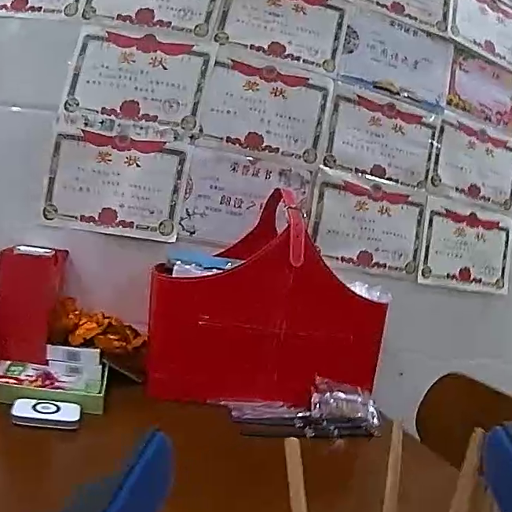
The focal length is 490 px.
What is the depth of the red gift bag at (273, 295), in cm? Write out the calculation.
Real size ≈ 37.1 cm
Edge pixels: (151, 291), (369, 299)
Size in pixels = √((369 - 151)² + (299 - 291)²) = 218 px
Depth = focal length × real size / size in pixels = 490 × 37.1 / 218 = 83.4 cm
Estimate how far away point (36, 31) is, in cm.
71.6
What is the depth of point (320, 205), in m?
1.006
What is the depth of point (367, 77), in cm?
98.8
